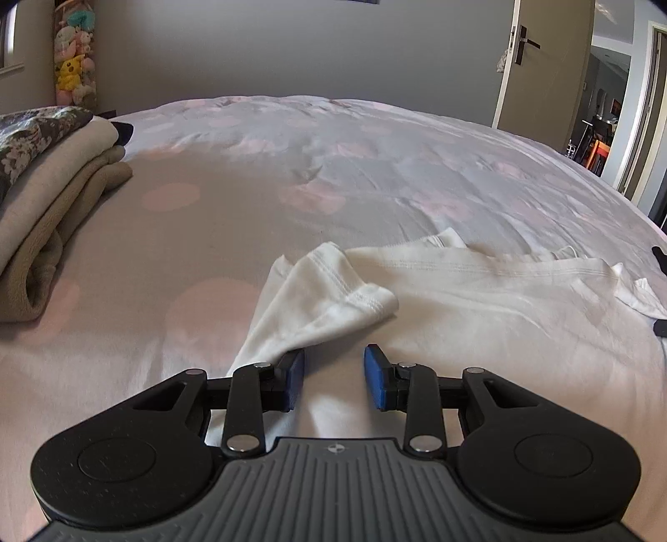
lens-to-bedspread at (317, 167) distance (inches) = 14.8
the white T-shirt at (480, 300) farther than the folded sleeve at (325, 300) by (inches) = 1.1
pixel (191, 340) vs pixel (114, 149) closest = pixel (191, 340)
measured depth of pixel (224, 23) (inches) = 44.2
far object pixel (415, 306) vs pixel (312, 11) = pixel (312, 11)
estimated 3D distance, the bedspread at (317, 167) to the folded sleeve at (325, 300) (inches) = 9.9
pixel (312, 11)–pixel (315, 373) distance (inches) = 68.3
dist pixel (415, 306) to the white T-shirt at (480, 300) (inches) = 2.1
